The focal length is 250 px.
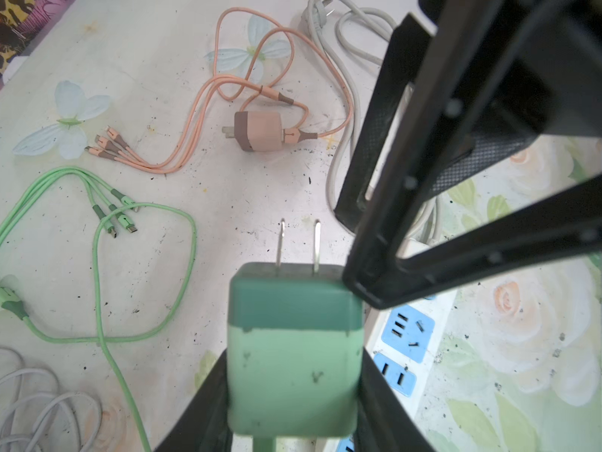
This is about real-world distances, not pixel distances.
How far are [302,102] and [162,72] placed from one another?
0.187 metres

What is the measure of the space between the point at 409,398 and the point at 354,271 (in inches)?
7.02

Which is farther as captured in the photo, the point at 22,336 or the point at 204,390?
the point at 22,336

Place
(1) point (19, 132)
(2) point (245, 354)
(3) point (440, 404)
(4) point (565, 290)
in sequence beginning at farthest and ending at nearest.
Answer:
(1) point (19, 132), (4) point (565, 290), (3) point (440, 404), (2) point (245, 354)

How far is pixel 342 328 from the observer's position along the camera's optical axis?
0.072 meters

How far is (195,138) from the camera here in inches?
11.03

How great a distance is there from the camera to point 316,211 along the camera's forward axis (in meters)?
0.267

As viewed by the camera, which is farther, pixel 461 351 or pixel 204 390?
pixel 461 351

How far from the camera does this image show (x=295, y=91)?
310 mm

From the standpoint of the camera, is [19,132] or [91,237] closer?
[91,237]

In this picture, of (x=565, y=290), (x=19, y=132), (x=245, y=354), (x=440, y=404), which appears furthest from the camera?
(x=19, y=132)

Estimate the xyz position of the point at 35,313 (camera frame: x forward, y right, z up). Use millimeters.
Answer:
(237, -254, -79)

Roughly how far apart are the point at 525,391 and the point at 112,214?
0.415 meters

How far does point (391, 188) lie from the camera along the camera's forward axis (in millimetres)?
58

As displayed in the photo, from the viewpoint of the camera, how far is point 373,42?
33.0 cm

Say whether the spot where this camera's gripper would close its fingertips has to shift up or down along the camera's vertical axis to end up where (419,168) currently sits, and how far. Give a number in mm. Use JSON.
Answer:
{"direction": "up", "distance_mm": 60}

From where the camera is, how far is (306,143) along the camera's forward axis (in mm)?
290

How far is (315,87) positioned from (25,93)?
36.8 cm

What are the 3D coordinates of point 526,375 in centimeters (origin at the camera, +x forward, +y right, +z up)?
(22.7, 19.4, -12.0)

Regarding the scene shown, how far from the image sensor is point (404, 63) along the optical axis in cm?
9.6

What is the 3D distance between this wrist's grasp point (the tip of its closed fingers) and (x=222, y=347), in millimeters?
160

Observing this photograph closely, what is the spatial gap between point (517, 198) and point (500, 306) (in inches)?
4.35

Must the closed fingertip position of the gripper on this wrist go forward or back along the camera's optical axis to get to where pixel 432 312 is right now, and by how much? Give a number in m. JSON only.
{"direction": "forward", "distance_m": 0.115}

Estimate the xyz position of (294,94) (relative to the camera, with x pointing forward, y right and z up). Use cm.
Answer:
(30.8, -0.9, 15.2)

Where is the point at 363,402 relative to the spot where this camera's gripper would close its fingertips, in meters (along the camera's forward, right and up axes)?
(-0.020, 0.021, -0.001)

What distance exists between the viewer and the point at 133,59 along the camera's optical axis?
32.4 centimetres

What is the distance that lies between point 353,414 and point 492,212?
0.273 metres
